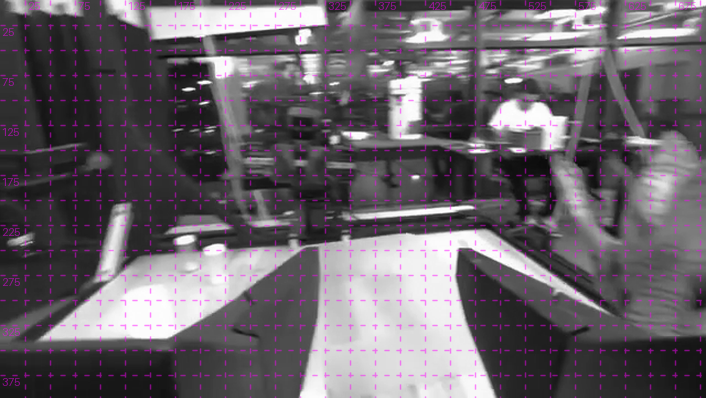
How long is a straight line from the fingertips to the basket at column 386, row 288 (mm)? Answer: 445
